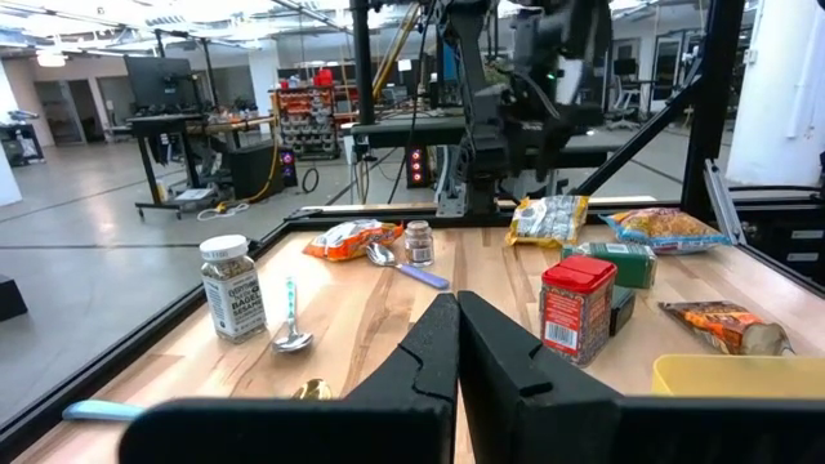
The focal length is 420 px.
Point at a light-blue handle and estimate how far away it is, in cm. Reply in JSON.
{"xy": [440, 282], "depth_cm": 54.5}
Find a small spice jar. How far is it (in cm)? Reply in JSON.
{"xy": [227, 270], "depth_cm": 42.5}
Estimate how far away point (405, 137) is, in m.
1.210
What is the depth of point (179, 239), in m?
3.476
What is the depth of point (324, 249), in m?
0.658
